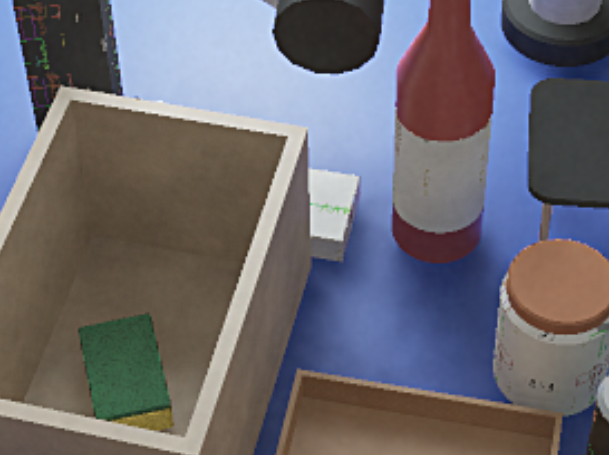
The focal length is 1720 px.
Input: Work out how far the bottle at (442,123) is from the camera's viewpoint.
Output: From the lens, the bottle at (442,123) is about 1.31 meters away.
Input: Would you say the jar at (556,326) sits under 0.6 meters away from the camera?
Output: No.
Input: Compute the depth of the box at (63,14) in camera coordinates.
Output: The distance between the camera and the box at (63,14) comes out to 1.35 meters.
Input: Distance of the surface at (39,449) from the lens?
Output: From the lens, the surface at (39,449) is about 1.17 meters away.
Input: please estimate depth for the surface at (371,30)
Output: Looking through the camera, the surface at (371,30) is about 1.36 meters away.
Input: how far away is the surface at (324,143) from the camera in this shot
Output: The z-distance from the camera to the surface at (324,143) is 1.53 meters.
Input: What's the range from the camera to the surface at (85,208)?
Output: The image puts the surface at (85,208) at a depth of 1.43 meters.
